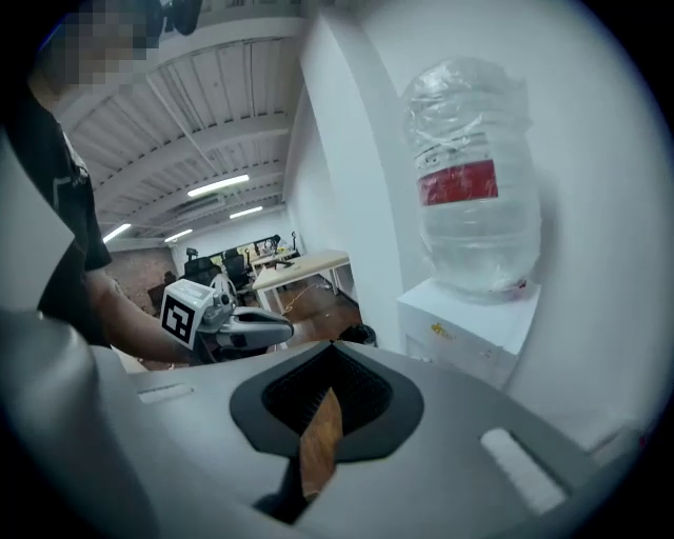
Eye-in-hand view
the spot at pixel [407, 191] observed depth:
616 millimetres.
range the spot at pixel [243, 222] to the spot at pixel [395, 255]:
4749 millimetres.
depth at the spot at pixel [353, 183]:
798 millimetres.
